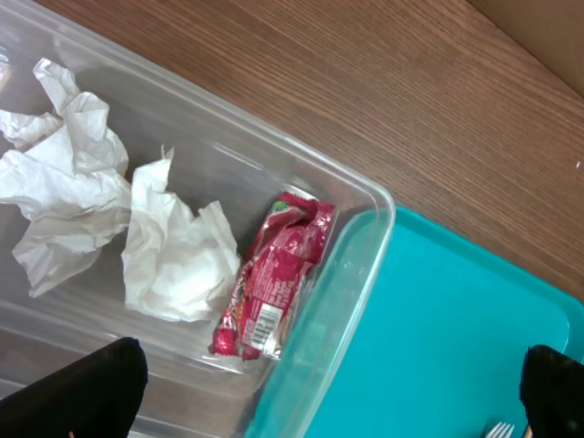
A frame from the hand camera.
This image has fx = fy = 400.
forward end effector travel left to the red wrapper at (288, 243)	19cm
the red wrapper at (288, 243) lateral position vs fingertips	left 3cm
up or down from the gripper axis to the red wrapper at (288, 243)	down
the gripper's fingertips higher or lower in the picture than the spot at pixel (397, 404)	higher
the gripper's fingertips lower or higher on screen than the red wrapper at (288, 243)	lower
